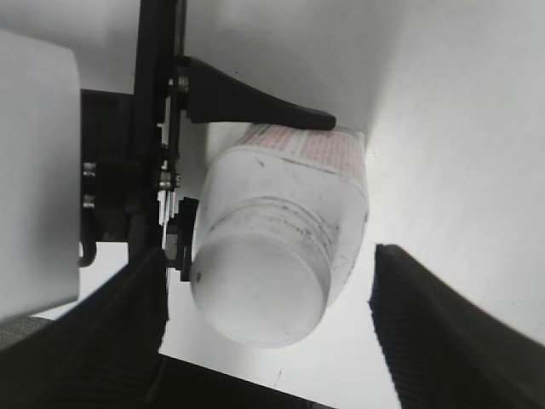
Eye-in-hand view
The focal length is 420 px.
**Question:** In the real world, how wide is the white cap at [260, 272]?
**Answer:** About 39 mm

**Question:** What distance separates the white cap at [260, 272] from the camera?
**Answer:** About 114 mm

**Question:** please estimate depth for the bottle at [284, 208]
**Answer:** About 122 mm

